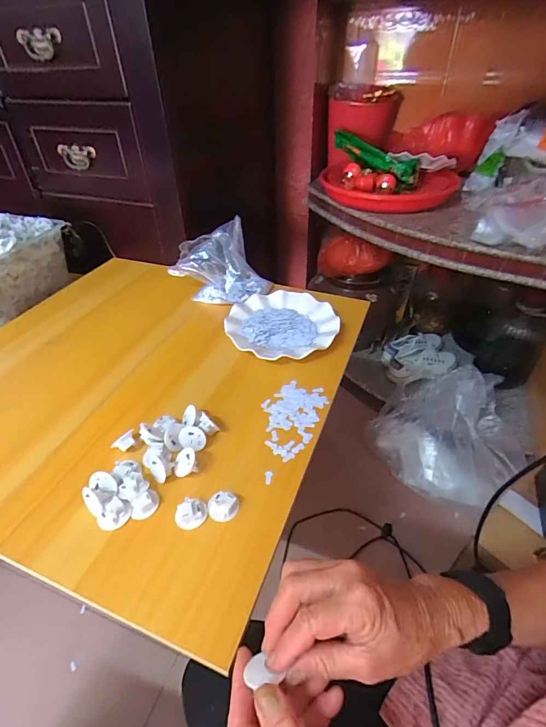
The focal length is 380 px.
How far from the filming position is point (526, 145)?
80.6 centimetres

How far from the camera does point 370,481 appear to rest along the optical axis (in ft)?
3.430

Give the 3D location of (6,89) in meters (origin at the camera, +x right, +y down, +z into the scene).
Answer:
(-0.528, -0.544, 0.757)

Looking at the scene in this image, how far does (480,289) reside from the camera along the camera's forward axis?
1278 mm

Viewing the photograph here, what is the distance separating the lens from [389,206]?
90.4 cm

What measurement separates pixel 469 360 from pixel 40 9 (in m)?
1.374

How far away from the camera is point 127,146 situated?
73.9cm

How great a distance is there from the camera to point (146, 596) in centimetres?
35.2

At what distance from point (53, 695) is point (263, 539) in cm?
65.6

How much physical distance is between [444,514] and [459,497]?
0.200ft

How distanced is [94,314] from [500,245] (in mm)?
810

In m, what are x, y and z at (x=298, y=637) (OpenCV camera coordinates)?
(0.018, 0.193, 0.269)

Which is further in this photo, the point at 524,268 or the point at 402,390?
the point at 402,390

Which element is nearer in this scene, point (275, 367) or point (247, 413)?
point (247, 413)

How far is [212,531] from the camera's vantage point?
394mm

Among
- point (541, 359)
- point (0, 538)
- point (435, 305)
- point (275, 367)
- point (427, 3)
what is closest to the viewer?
point (0, 538)

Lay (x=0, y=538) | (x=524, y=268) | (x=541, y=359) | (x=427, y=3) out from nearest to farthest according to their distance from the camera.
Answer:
(x=0, y=538)
(x=524, y=268)
(x=427, y=3)
(x=541, y=359)

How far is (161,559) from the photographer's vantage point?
37.7cm

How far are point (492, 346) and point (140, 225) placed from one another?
1.067 meters

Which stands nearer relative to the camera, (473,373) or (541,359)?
(473,373)

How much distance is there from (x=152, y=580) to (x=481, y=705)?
0.323 meters

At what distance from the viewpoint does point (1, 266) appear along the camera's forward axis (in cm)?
70.1

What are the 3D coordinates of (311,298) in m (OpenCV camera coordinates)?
(0.069, -0.118, 0.689)
